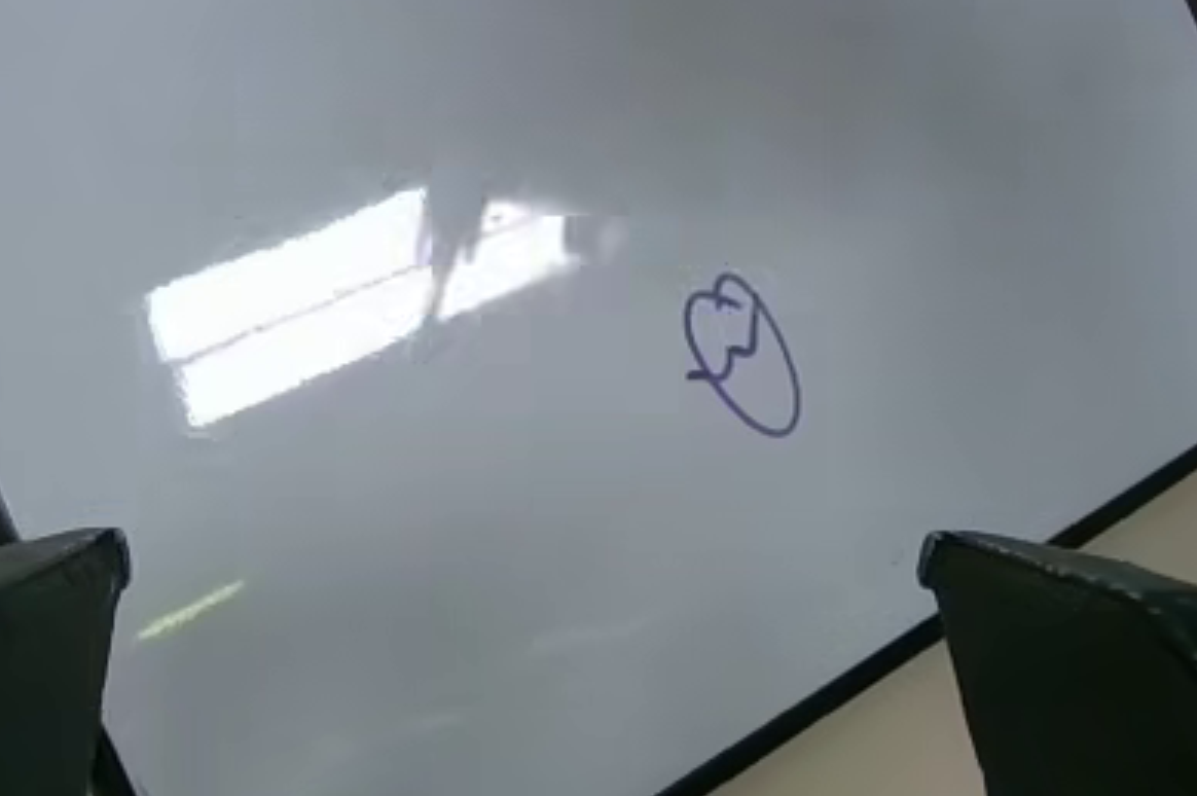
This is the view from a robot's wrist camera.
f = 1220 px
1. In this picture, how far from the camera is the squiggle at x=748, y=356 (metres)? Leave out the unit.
0.211
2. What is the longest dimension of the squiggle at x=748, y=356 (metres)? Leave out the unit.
0.029
